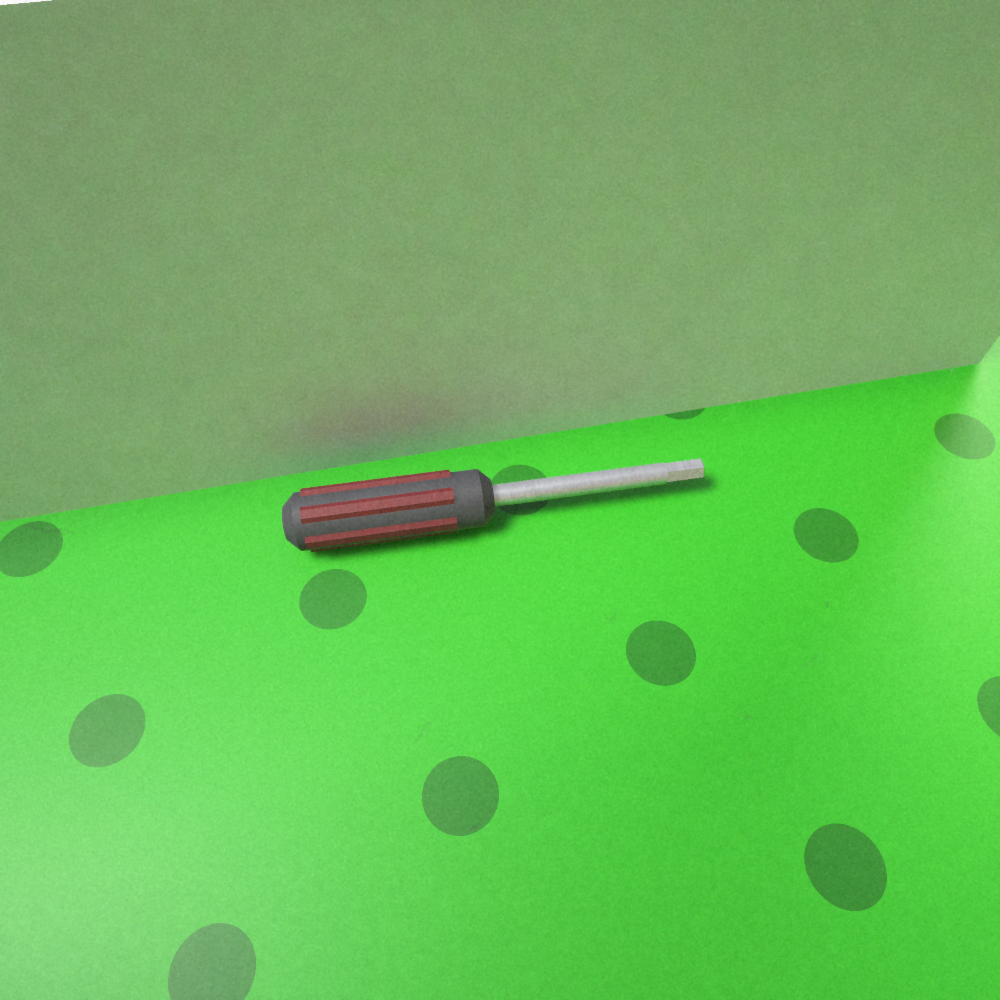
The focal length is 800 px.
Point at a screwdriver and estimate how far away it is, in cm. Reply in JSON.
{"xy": [442, 502], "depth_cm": 19.4}
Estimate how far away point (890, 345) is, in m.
0.223
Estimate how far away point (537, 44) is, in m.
0.134
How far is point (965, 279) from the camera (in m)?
0.206
